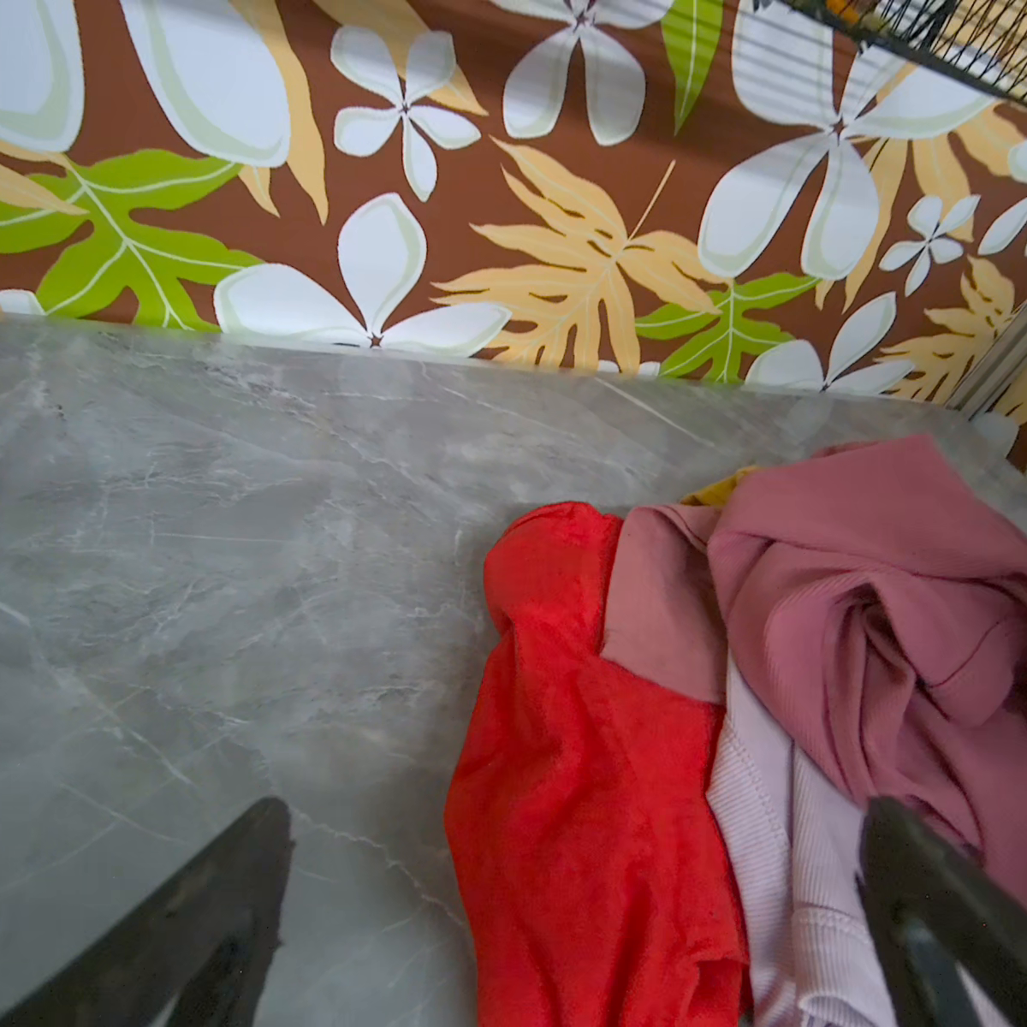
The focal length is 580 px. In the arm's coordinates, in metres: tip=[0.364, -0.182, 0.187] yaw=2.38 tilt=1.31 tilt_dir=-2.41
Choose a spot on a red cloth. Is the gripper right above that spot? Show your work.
Red cloth: pixel (596, 886)
Going straight down, the gripper lands: below the picture
Gap right in the picture ≈ 0.042 m
Gap up in the picture ≈ 0.027 m
Picture right, in the arm's axes = (cos(yaw), sin(yaw)) = (cos(2.38), sin(2.38)) = (-0.724, 0.690)
Picture up, in the arm's axes = (-sin(yaw), cos(yaw)) = (-0.690, -0.724)
Move = gap right * picture right + gap up * picture up = 0.042 * (-0.724, 0.690) + 0.027 * (-0.690, -0.724) = (-0.049, 0.009) m
Goal = tip + move = (0.364, -0.182) + (-0.049, 0.009) = (0.315, -0.173) m
Distance to move = sqrt((-0.049)^2 + 0.009^2) = 0.050 m
Lined up (within 0.02 m)? 0.050 >= 0.02, so no
